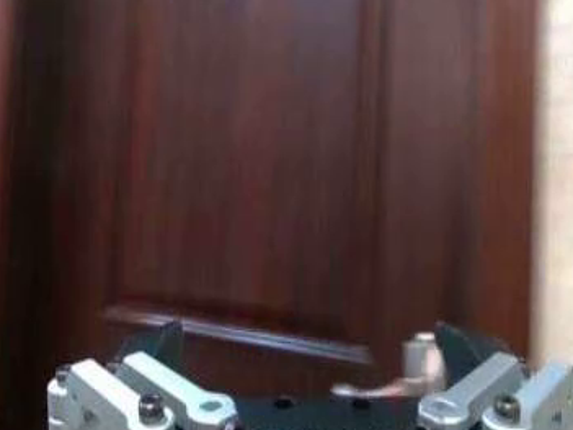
Question: How far away from the viewer does point (252, 241) sit?
Options: 3.024m | 5.960m | 1.534m | 0.778m
Answer: 0.778m

Question: How far away from the viewer does point (381, 164) sit?
Options: 0.708m | 1.446m
Answer: 0.708m

Question: How far away from the viewer does point (567, 56) sit?
Options: 0.543m | 0.881m | 0.206m | 0.335m
Answer: 0.543m

